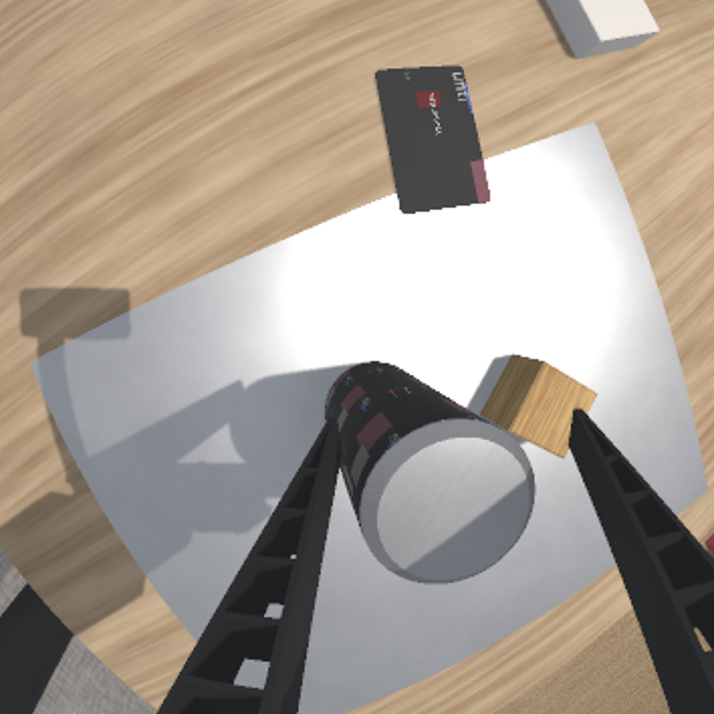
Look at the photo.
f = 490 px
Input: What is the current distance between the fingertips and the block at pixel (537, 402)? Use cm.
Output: 9.9 cm.
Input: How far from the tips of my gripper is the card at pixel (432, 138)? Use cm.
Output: 17.4 cm.
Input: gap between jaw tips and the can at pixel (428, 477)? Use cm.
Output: 2.8 cm.
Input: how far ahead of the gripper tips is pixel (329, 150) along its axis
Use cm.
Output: 13.6 cm.
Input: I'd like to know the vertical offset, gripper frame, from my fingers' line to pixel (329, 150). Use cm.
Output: 8.0 cm up.
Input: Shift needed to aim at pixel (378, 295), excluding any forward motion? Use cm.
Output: 3.3 cm to the left, then 0.5 cm up.
